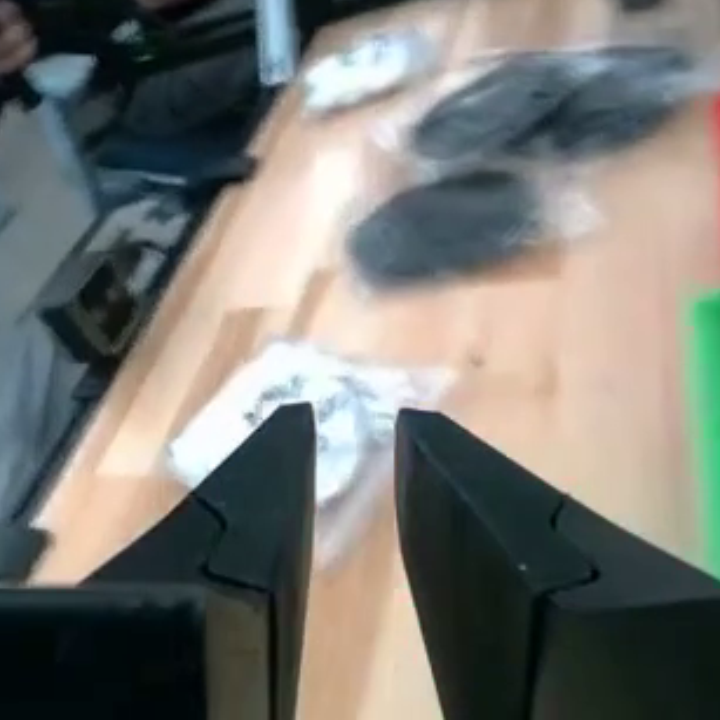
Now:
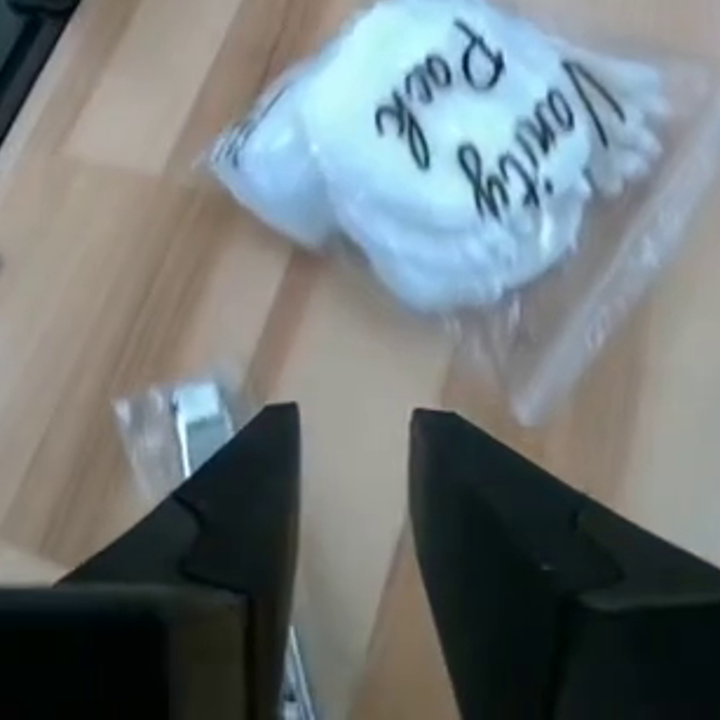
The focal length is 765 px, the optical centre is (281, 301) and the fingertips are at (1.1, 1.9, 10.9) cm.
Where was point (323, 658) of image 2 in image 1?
out of view
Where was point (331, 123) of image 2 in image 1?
[221, 425]
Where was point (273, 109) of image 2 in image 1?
[195, 424]
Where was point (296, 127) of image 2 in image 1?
[205, 431]
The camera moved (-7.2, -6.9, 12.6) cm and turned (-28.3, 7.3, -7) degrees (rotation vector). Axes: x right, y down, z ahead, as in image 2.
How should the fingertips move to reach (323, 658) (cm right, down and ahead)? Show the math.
Same point in image 1: out of view, so can't triangulate
Estimated depth ≈ 15.0 cm
Right of the camera = (x - centre x) · depth / focal length = (323 - 281) · 15.0 / 765 = 0.8 cm
Down from the camera = (y - centre y) · depth / focal length = (658 - 301) · 15.0 / 765 = 7.0 cm
From the fingertips = (right, down, depth) - fingertips = (0.8, 7.0, 15.0) - (1.1, 1.9, 10.9) = (-0.3, 5.1, 4.1) cm
If I closed now, would that point be between the fingertips? no
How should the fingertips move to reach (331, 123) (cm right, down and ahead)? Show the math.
Same point in image 1: (221, 425)
Lens distortion: small
With the camera's turn undone = (221, 425) rotated by (28.3, -7.3, 7) degrees = (123, 20)
Shift in x = 123 - 331 = -208 px
Pixels from centre = 123 - 281 = -158 px
Depth = (focal length · move right - pixels from centre · move ahead) / shift = (765 · (-7.2) - (-158) · 12.6) / (-208) = (-5508 - (-1990.8)) / (-208) = -3517.2 / (-208) = 16.9 cm
Right of the camera = (x - centre x) · depth / focal length = (331 - 281) · 16.9 / 765 = 1.1 cm
Down from the camera = (y - centre y) · depth / focal length = (123 - 301) · 16.9 / 765 = -3.9 cm
From the fingertips = (right, down, depth) - fingertips = (1.1, -3.9, 16.9) - (1.1, 1.9, 10.9) = (0.0, -5.8, 6.0) cm
If I closed now, would that point be between the fingertips? no
